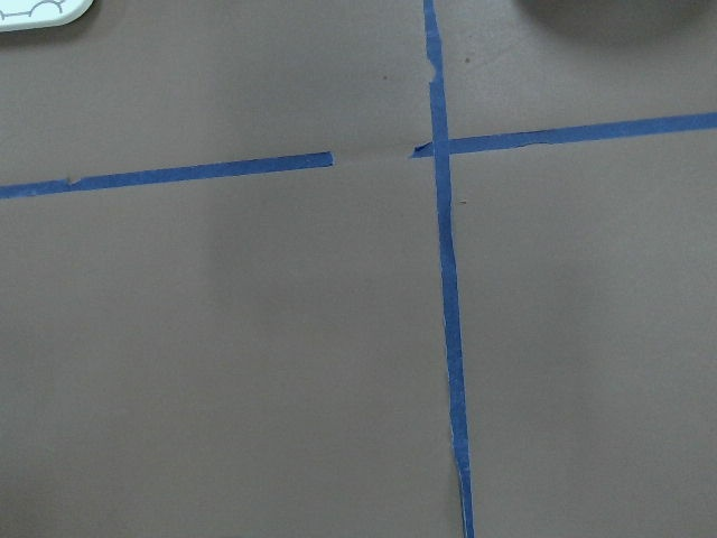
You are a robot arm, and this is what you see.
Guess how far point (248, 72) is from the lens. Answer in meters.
Around 0.363 m

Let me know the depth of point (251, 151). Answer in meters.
Around 0.356 m

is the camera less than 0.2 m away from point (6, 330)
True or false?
False

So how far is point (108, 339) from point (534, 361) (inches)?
Around 11.2 in

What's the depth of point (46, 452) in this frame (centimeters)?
Around 35.6 cm

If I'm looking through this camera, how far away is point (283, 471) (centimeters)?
Around 33.1 cm

